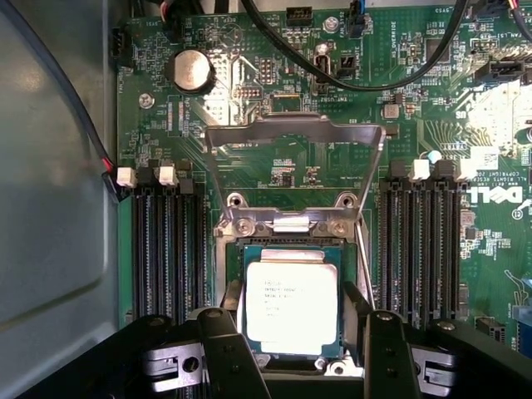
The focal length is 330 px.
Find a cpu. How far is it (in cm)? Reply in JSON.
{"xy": [292, 301], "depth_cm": 14.8}
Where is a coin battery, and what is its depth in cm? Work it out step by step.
Location: (189, 70)
Opposite edges: (176, 53), (209, 93)
Size in pixels = √((209 − 176)² + (93 − 53)²) = 52 px
Physical size ≈ 2.5 cm
Distance from the camera = focal length × physical size ÷ size in pixels = 330 × 2.5 ÷ 52 = 15.9 cm
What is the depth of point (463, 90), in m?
0.159
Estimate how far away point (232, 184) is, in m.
0.167
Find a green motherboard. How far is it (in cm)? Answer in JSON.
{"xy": [249, 92], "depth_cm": 16.6}
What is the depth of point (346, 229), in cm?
15.8
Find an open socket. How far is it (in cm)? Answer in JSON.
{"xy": [287, 227], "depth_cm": 16.0}
